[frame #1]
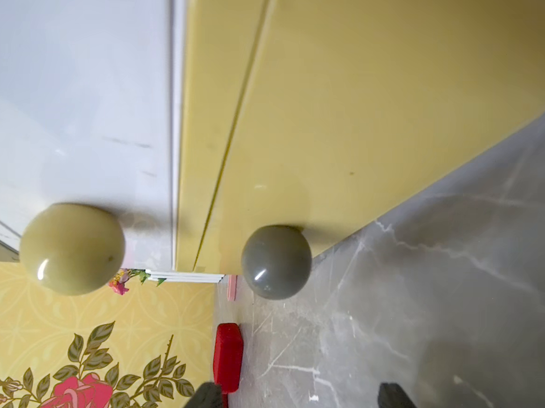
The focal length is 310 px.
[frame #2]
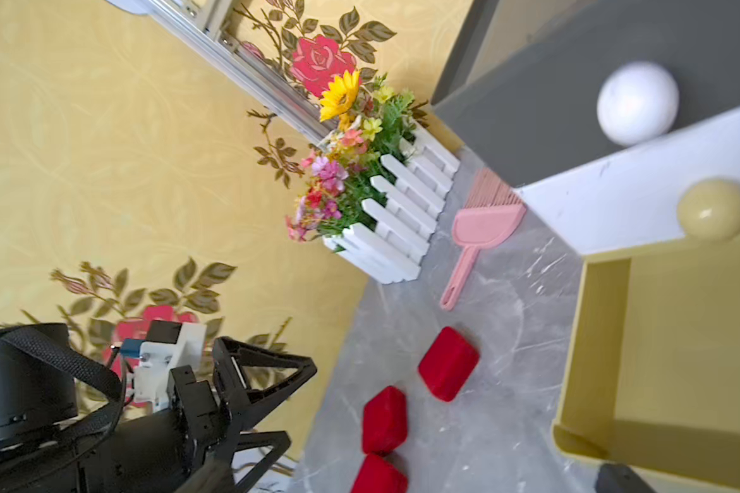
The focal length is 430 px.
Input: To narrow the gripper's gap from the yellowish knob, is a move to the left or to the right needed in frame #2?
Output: Right
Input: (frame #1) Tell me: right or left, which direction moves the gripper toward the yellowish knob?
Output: Left
